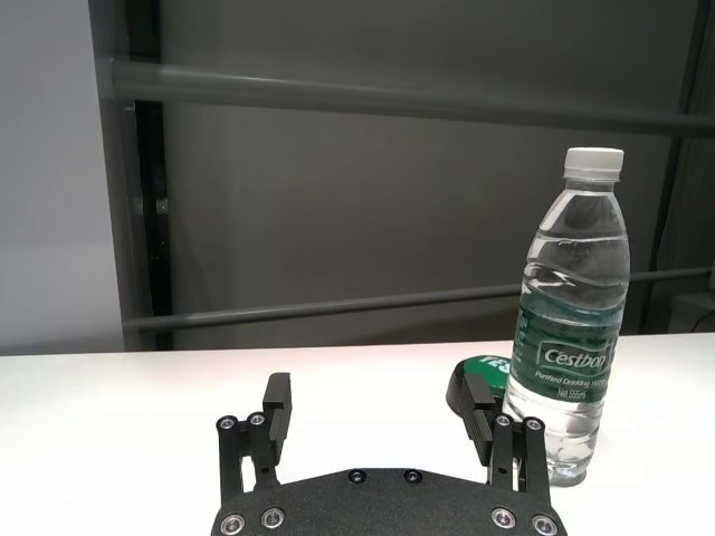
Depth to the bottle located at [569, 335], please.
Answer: 27.5 cm.
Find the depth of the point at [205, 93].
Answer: 58.7 cm.
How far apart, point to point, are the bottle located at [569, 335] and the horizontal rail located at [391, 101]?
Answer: 50.5 cm.
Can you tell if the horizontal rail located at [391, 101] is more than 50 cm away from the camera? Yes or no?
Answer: Yes.
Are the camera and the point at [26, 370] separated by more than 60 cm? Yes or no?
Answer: No.
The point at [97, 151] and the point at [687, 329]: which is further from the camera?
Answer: The point at [687, 329].
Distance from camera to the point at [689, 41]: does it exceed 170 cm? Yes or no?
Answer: No.
